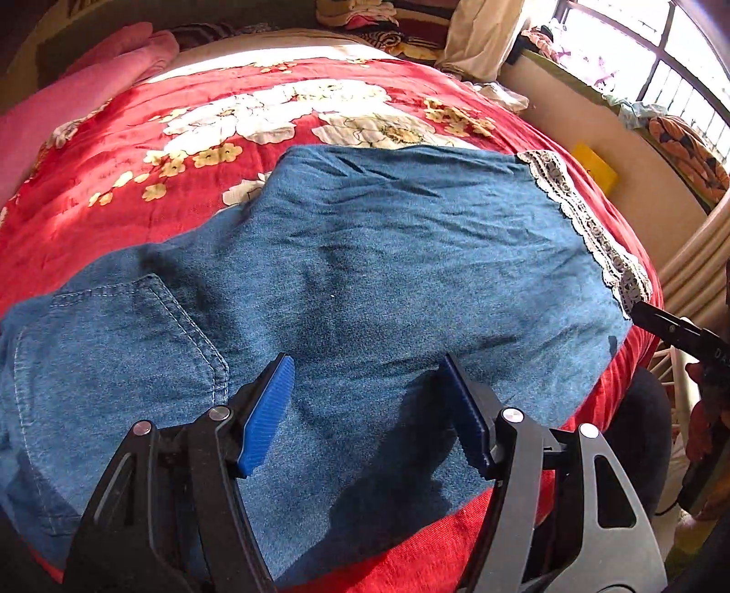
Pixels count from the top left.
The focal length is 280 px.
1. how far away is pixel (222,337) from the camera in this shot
0.102m
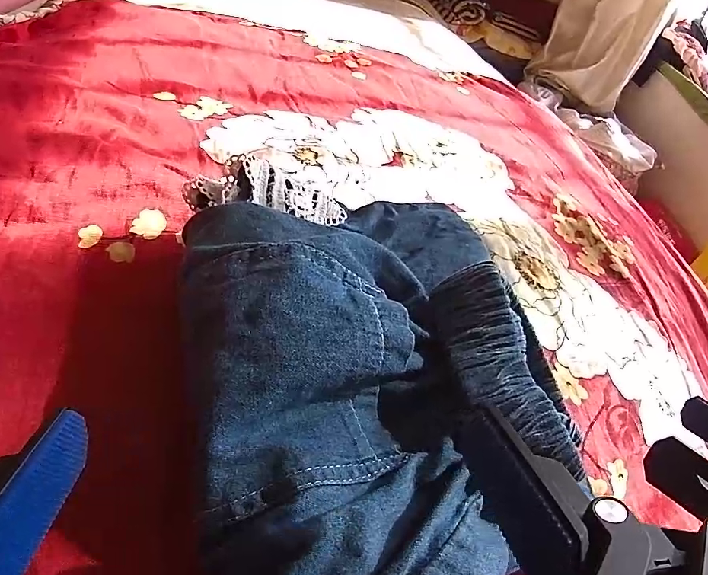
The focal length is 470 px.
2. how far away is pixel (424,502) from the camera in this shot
0.134m
